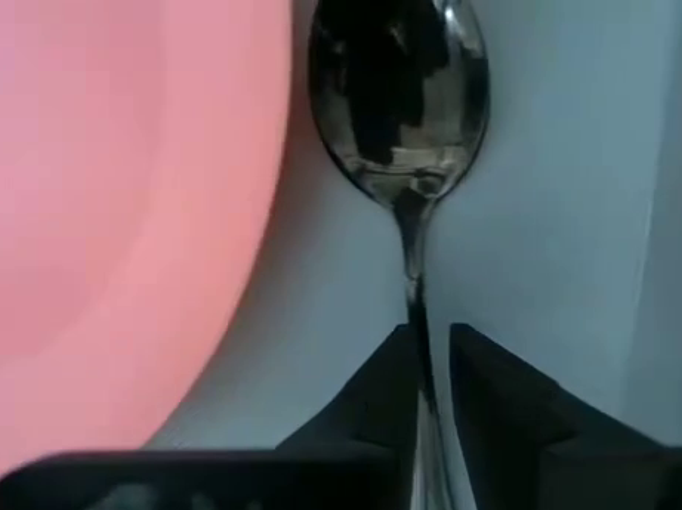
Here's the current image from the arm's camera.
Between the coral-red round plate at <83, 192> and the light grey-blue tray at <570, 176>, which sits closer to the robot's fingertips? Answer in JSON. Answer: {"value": "light grey-blue tray"}
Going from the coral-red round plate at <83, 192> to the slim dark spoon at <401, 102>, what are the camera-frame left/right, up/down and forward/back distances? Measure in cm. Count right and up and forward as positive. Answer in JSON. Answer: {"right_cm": 8.6, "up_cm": 1.5, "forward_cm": -2.8}
